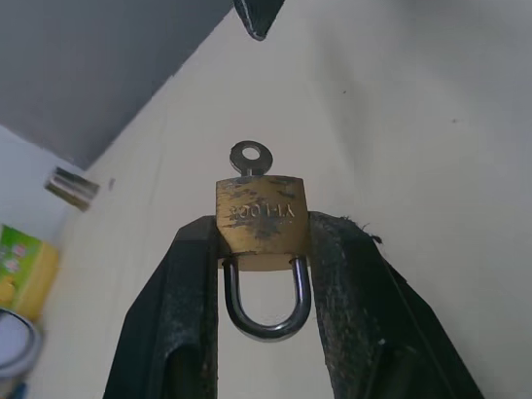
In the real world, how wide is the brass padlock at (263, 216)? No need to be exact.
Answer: roughly 0.02m
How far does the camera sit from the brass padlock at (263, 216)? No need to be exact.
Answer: roughly 0.09m
